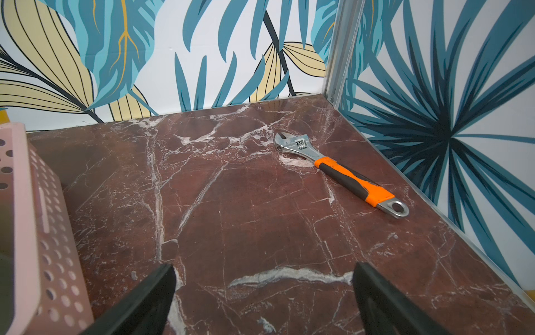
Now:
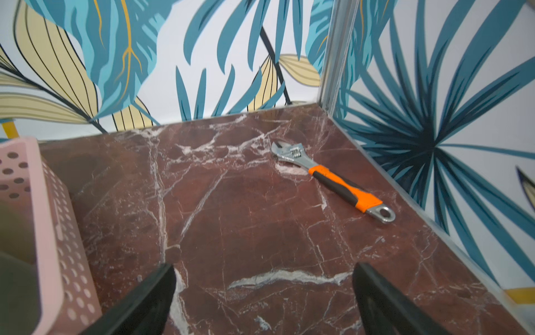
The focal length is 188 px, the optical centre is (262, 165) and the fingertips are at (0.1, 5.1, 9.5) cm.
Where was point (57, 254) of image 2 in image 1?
[39, 247]
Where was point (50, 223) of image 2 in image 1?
[32, 213]
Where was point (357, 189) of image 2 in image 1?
[367, 181]
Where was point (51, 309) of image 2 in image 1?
[27, 309]
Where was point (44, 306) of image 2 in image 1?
[18, 305]
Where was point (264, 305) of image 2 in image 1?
[268, 305]
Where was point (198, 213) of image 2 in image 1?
[197, 206]
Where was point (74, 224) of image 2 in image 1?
[65, 216]
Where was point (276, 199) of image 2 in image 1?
[280, 192]
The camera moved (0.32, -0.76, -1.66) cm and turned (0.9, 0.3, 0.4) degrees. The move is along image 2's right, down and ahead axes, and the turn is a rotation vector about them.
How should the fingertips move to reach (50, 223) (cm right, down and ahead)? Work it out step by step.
Match in image 1: (32, 213)
Lens distortion: small
Corrected for the turn = (32, 213) rotated by (-0.9, -0.3, -0.4) degrees = (29, 218)
Disparity in x = 29 - 50 = -21 px
Pixels from centre = 29 - 262 = -233 px
Depth = (focal length * move right - pixels from centre * move ahead) / disparity = (188 * 0.32 - (-233) * (-1.66)) / (-21) = (60.16 - 386.78) / (-21) = -326.62 / (-21) = 15.6 cm
Right of the camera ≈ -17.6 cm
Down from the camera ≈ 4.5 cm
From the fingertips = (right, down, depth) - fingertips = (-17.6, 4.5, 15.6) - (0.1, 5.1, 9.5) = (-17.7, -0.6, 6.1) cm
Between the fingers? no
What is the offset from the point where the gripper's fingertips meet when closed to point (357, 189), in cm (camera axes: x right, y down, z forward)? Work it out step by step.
Match in image 1: (367, 181)
Lens distortion: small
Corrected for the turn = (367, 181) rotated by (-0.9, -0.3, -0.4) degrees = (366, 183)
Disparity in x = 366 - 357 = 9 px, too small to triangulate
Estimated depth ≈ 26.0 cm
Right of the camera ≈ 13.2 cm
Down from the camera ≈ 3.1 cm
From the fingertips = (right, down, depth) - fingertips = (13.2, 3.1, 26.0) - (0.1, 5.1, 9.5) = (13.1, -2.0, 16.5) cm
Between the fingers? no
